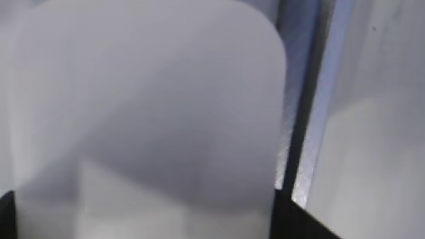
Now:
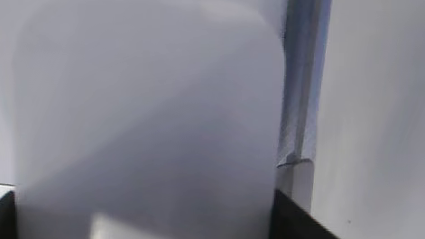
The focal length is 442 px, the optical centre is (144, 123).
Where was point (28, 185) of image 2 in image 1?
moved
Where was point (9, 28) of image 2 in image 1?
out of view
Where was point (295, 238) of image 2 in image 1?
on the gripper
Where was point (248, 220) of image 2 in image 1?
moved
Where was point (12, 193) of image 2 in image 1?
on the gripper
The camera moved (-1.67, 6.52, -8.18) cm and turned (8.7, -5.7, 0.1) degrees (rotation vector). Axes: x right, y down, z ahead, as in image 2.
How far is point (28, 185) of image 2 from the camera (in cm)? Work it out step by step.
Match in image 1: it moved, so can't triangulate
Depth by eye ≈ 10.5 cm
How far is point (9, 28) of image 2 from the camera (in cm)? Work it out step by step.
Match in image 1: out of view, so can't triangulate
Depth by eye ≈ 22.4 cm
